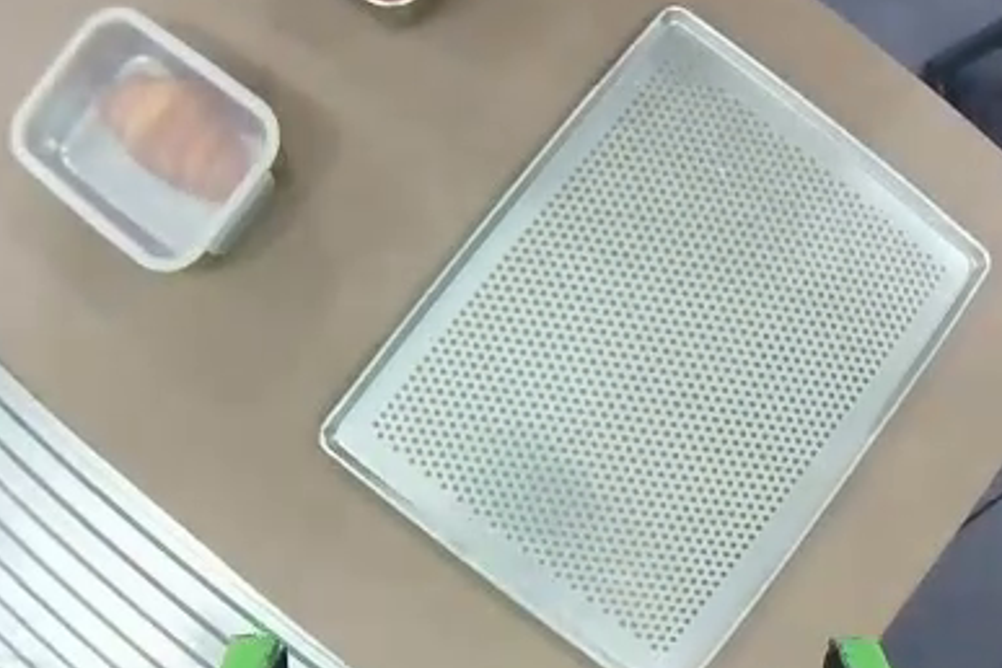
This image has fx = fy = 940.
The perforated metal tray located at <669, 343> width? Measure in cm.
40.7 cm.

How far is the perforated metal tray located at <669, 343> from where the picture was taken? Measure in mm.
639 mm.

